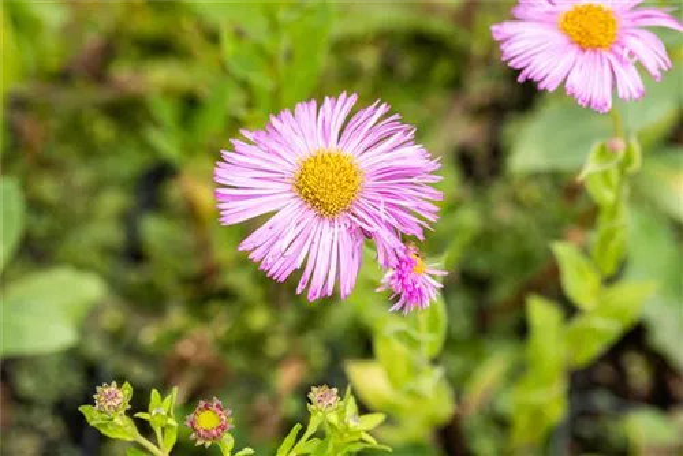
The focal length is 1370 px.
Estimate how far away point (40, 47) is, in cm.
39.7
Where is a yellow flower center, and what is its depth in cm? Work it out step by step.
Position in the image: (328, 182)
Edges: (306, 201), (353, 160)
Span in the image = √((353 - 306)² + (201 - 160)²) = 62 px
True span ≈ 1.1 cm
Distance = focal length × true span / span in the image = 1370 × 1.1 / 62 = 24.3 cm
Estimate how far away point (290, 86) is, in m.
0.316
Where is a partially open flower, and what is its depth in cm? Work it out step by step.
Position in the image: (411, 281)
Edges: (406, 313), (414, 246)
Span in the image = √((414 - 406)² + (313 - 246)²) = 67 px
True span ≈ 1.2 cm
Distance = focal length × true span / span in the image = 1370 × 1.2 / 67 = 24.5 cm
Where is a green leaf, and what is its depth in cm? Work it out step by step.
Position in the image: (540, 376)
Edges: (532, 443), (549, 301)
Span in the image = √((549 - 532)² + (443 - 301)²) = 143 px
True span ≈ 3.5 cm
Distance = focal length × true span / span in the image = 1370 × 3.5 / 143 = 33.5 cm
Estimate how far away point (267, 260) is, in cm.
23.5
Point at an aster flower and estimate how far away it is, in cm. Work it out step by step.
Position in the image: (327, 191)
Edges: (220, 210), (436, 167)
Span in the image = √((436 - 220)² + (210 - 167)²) = 220 px
True span ≈ 4.0 cm
Distance = focal length × true span / span in the image = 1370 × 4.0 / 220 = 24.9 cm
